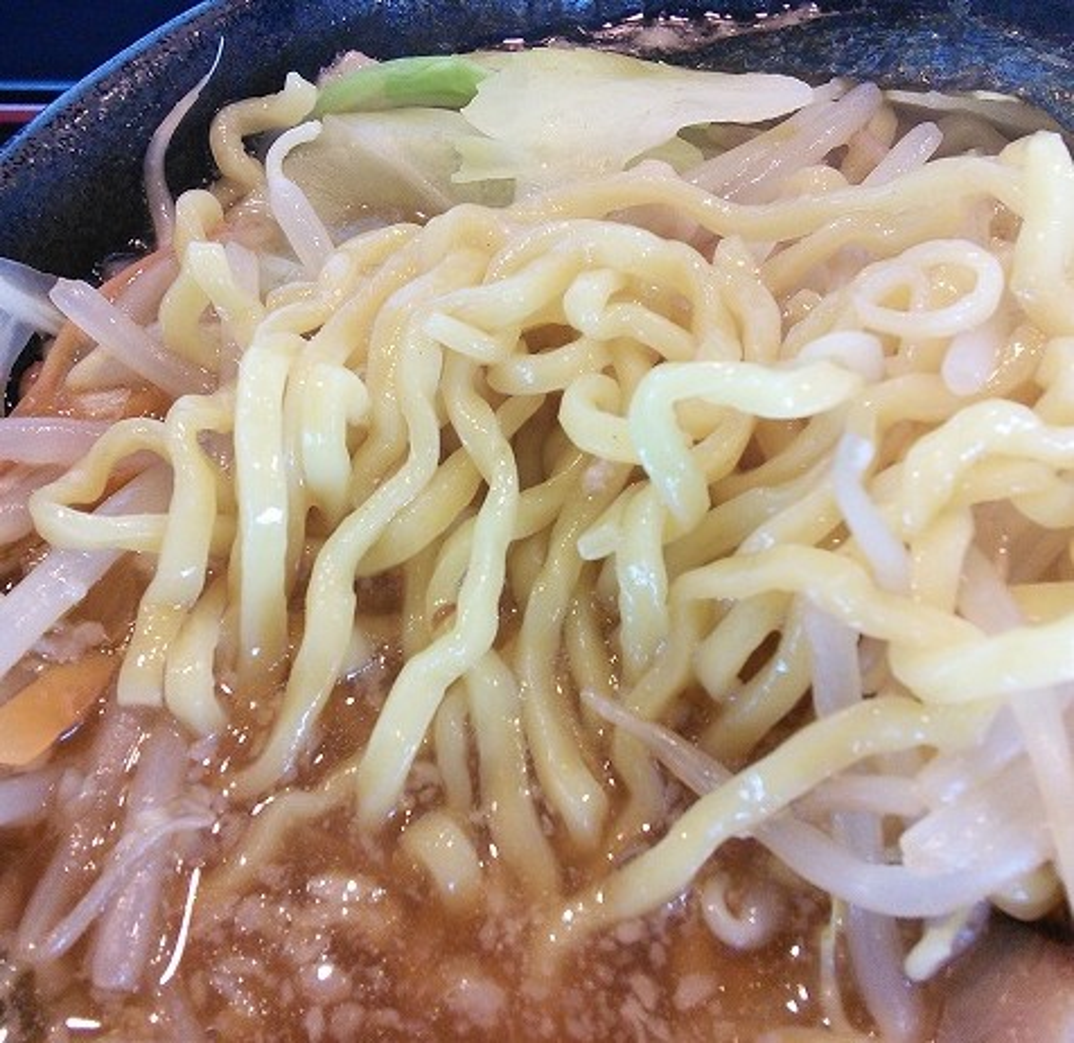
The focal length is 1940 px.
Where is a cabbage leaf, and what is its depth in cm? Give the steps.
Location: (601, 114)
Edge pixels: (461, 141), (808, 86)
Size in the image = √((808 − 461)² + (141 − 86)²) = 351 px
Actual size ≈ 3.9 cm
Depth = focal length × actual size / size in the image = 1940 × 3.9 / 351 = 21.6 cm
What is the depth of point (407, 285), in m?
0.191
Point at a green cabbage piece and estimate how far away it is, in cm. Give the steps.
Location: (511, 127)
Edge pixels: (285, 163), (808, 86)
Size in the image = √((808 − 285)² + (163 − 86)²) = 529 px
Actual size ≈ 6.1 cm
Depth = focal length × actual size / size in the image = 1940 × 6.1 / 529 = 22.4 cm
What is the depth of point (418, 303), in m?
0.188
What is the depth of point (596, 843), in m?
0.181
